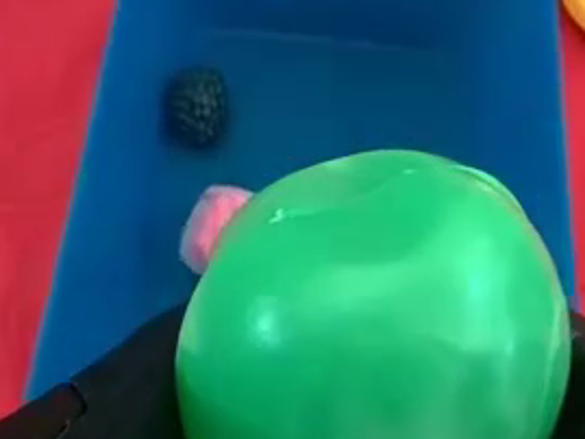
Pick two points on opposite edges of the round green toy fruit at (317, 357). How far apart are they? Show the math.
Physical span ≈ 4.4 cm
Opposite edges: (177, 347), (568, 376)
Apparent span = √((568 - 177)² + (376 - 347)²) = 392 px
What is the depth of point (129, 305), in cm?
21.6
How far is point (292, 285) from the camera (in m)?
0.074
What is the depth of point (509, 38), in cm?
23.2
